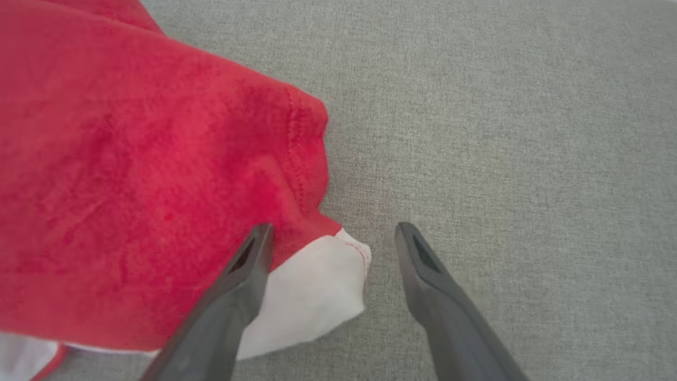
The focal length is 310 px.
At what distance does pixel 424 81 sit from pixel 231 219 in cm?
12.7

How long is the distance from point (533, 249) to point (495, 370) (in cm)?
10.0

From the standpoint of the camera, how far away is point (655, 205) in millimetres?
149

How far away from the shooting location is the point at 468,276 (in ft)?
0.43

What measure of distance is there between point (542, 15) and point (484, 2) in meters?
0.04

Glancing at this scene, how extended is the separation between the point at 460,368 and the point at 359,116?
12.3 centimetres

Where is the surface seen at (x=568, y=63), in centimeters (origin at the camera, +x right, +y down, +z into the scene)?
(14.1, -7.8, 18.3)

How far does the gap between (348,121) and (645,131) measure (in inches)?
6.76

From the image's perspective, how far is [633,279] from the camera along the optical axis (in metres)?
0.13

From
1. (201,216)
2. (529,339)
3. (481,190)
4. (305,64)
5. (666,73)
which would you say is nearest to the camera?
(201,216)

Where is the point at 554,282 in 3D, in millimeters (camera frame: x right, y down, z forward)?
(96, 41, 132)

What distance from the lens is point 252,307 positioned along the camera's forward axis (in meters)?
0.08

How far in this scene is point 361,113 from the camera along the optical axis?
6.22 inches

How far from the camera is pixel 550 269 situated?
134 millimetres

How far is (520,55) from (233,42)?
0.17 metres

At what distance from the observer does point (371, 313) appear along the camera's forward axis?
12.4 centimetres

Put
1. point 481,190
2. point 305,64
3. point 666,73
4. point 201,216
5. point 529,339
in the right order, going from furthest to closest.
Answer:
1. point 666,73
2. point 305,64
3. point 481,190
4. point 529,339
5. point 201,216

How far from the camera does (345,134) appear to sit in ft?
0.50

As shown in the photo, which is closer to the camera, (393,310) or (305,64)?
(393,310)

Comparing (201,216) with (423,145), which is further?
(423,145)

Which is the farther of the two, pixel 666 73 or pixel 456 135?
pixel 666 73

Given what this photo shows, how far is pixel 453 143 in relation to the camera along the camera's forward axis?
0.507 ft

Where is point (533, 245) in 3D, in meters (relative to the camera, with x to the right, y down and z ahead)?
(0.089, 0.025, 0.138)
